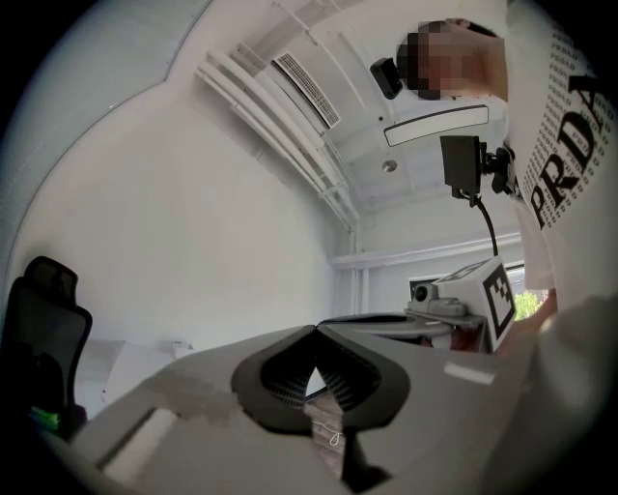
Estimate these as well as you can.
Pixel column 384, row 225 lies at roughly 95.6 inches from the camera.
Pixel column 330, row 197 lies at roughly 82.7 inches from the camera.
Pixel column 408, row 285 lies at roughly 76.9 inches from the camera.
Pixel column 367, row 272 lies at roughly 89.7 inches from the camera.
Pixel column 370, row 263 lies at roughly 84.0 inches from the camera.
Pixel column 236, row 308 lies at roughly 44.9 inches from the camera.
